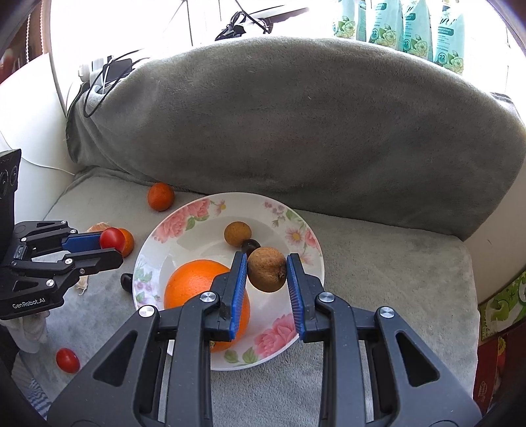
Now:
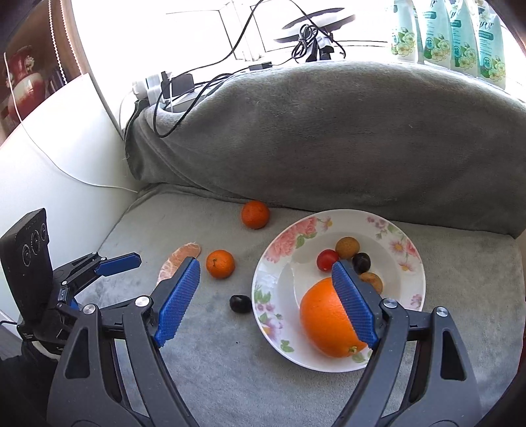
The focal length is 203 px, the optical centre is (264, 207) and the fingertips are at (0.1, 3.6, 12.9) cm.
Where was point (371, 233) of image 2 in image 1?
[267, 219]
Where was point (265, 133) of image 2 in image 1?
[163, 111]
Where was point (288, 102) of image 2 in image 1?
[184, 80]
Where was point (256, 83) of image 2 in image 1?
[161, 63]
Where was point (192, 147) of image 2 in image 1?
[112, 128]
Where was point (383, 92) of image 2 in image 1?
[277, 63]
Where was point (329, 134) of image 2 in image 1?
[222, 110]
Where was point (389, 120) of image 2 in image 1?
[285, 93]
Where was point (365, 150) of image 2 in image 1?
[260, 128]
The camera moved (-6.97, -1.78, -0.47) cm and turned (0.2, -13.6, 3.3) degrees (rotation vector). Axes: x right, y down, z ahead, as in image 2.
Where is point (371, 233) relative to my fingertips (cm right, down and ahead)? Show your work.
Match in image 1: (267, 219)
Lens distortion: too large to triangulate
Depth ≈ 20.9 cm
Right of the camera ≈ 12.3 cm
Down from the camera ≈ 3.0 cm
From the fingertips = (right, down, depth) - fingertips = (12.3, 3.0, 20.9) - (0.1, 3.6, 12.9) = (12.2, -0.6, 8.0) cm
Between the fingers? no
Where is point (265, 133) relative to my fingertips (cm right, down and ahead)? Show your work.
Match in image 1: (163, 111)
Lens distortion: too large to triangulate
Depth ≈ 20.9 cm
Right of the camera ≈ 0.2 cm
Down from the camera ≈ -8.0 cm
From the fingertips = (right, down, depth) - fingertips = (0.2, -8.0, 20.9) - (0.1, 3.6, 12.9) = (0.1, -11.6, 8.0) cm
Between the fingers? no
